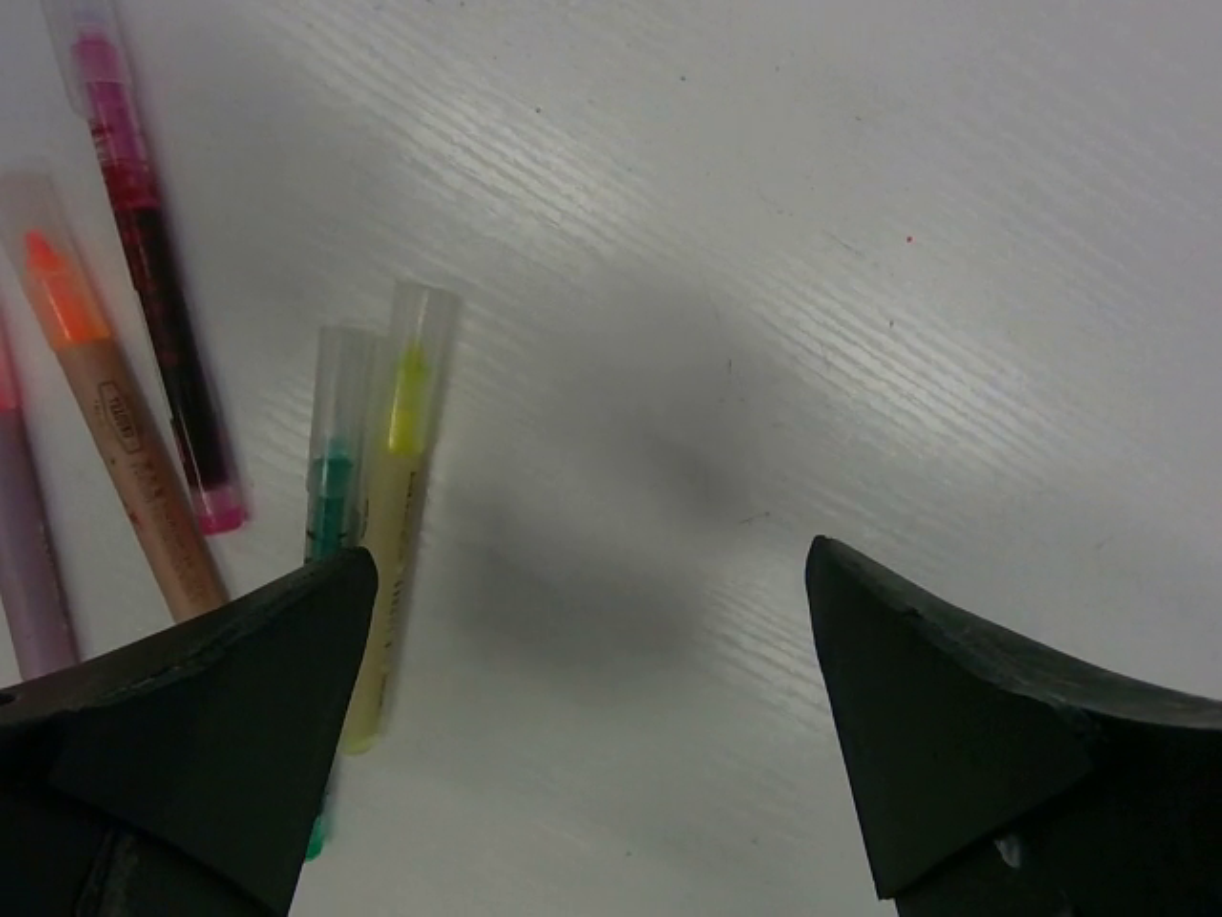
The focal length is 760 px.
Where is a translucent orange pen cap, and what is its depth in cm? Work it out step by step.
Location: (35, 234)
Edge pixels: (20, 270), (75, 249)
Size in pixels = √((75 − 20)² + (270 − 249)²) = 59 px
Physical size ≈ 1.4 cm
Distance from the camera = focal length × physical size ÷ size in pixels = 760 × 1.4 ÷ 59 = 18.0 cm
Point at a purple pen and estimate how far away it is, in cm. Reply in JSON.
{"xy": [31, 593], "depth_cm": 18.4}
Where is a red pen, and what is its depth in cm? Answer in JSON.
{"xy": [86, 39], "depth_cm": 16.1}
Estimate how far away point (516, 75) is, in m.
0.163
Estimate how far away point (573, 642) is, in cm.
19.0
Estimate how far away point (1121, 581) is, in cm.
18.5
